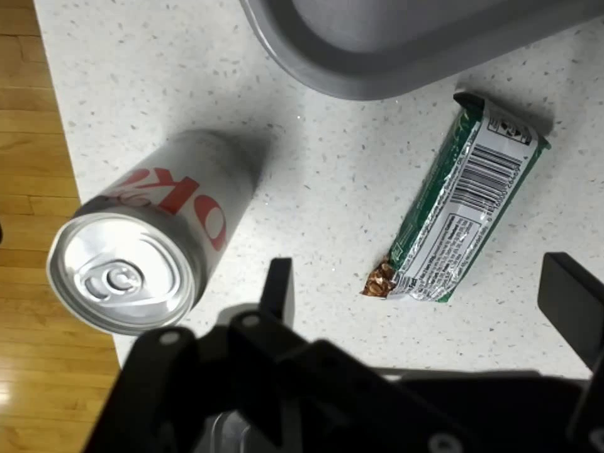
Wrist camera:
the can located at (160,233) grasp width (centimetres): 5.1
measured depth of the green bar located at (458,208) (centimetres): 23.9
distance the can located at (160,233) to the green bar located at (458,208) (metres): 0.149
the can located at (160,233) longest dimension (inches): 4.5
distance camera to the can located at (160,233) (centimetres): 15.9
